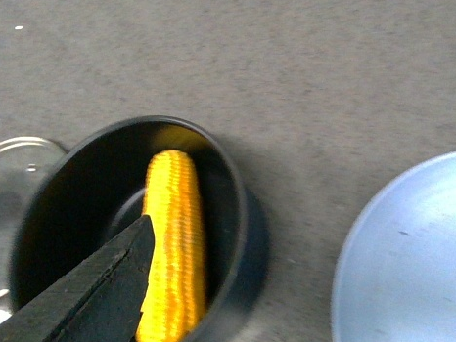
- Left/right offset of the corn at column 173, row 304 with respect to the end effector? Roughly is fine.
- Left by 7 centimeters.
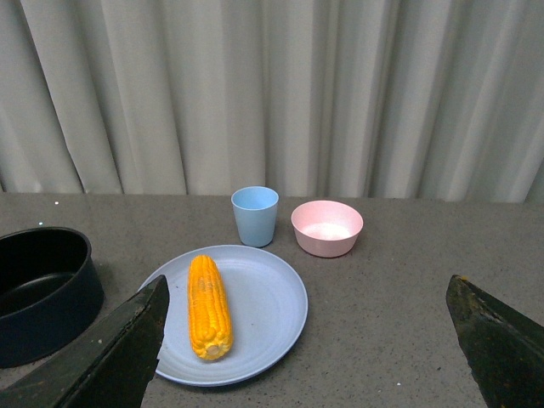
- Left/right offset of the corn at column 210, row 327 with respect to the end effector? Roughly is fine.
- Left by 8 centimeters.
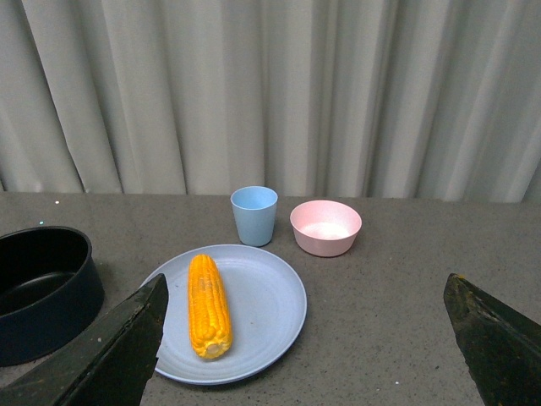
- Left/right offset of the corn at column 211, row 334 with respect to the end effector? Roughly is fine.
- Left by 7 centimeters.
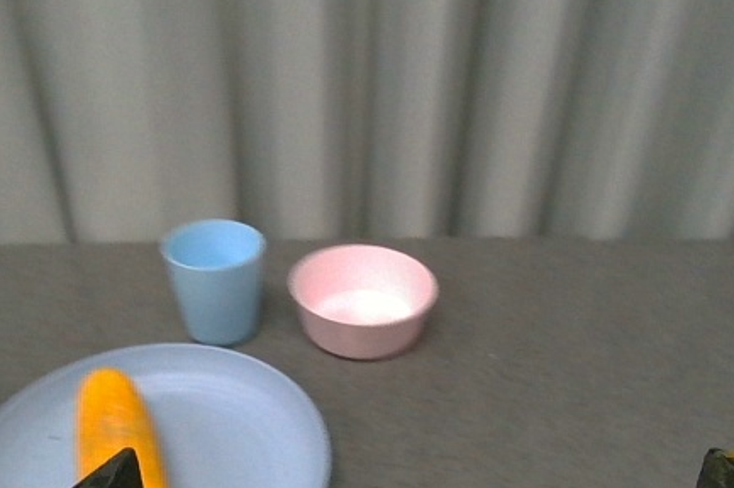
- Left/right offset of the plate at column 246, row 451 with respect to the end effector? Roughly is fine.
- Left by 8 centimeters.
